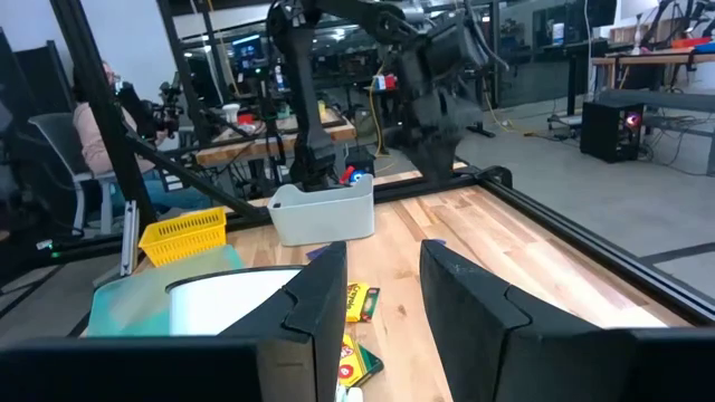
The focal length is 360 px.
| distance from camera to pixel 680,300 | 0.4 meters. |
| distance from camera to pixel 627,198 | 2.4 meters. |
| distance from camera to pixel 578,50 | 3.5 meters. |
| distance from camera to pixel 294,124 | 1.9 meters. |
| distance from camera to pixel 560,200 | 2.5 meters. |
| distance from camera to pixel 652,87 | 3.4 meters. |
